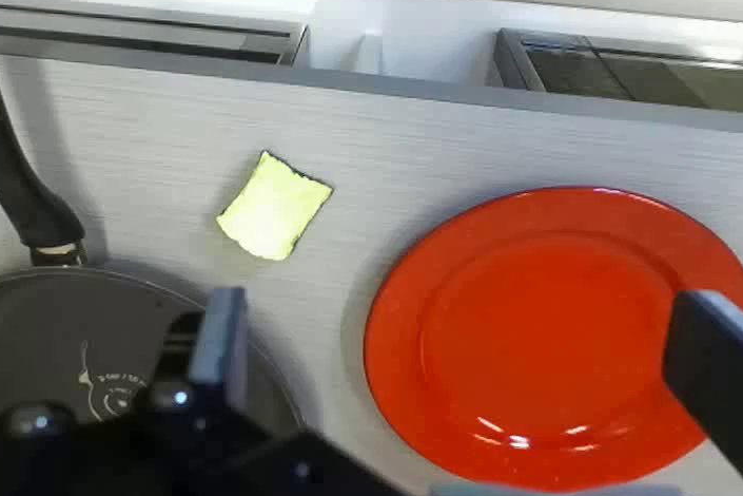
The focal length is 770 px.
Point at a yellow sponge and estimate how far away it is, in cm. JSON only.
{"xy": [275, 207], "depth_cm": 51.3}
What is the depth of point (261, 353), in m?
0.59
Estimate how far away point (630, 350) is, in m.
0.55
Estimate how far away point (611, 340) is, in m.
0.54
